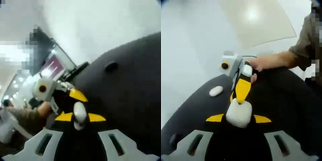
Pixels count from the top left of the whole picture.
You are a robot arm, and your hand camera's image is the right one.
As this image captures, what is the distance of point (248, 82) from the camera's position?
0.138 m

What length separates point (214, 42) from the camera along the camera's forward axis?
58.8 centimetres

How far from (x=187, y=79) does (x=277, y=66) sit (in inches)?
26.37

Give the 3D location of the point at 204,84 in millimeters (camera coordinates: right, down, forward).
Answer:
(-379, 34, 663)

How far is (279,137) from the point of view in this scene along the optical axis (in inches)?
1.83

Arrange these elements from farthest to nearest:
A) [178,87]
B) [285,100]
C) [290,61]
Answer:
[178,87] → [290,61] → [285,100]

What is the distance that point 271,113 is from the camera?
0.377ft

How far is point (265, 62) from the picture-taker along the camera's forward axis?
27.2cm

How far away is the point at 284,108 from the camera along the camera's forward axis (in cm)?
10.9

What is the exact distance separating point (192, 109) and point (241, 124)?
271 mm

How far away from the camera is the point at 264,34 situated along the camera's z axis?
20.46 inches

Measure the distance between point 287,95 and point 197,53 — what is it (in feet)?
2.770

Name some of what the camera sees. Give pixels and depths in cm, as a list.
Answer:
- white charging case (239, 114): 10.1 cm
- black table (287, 110): 10.2 cm

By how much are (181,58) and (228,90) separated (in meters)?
0.569

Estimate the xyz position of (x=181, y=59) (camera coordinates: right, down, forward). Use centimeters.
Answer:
(-54.1, -19.2, 44.3)

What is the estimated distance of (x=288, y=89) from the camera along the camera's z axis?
14.9 cm

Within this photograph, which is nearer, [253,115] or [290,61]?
[253,115]

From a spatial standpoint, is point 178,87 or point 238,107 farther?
point 178,87
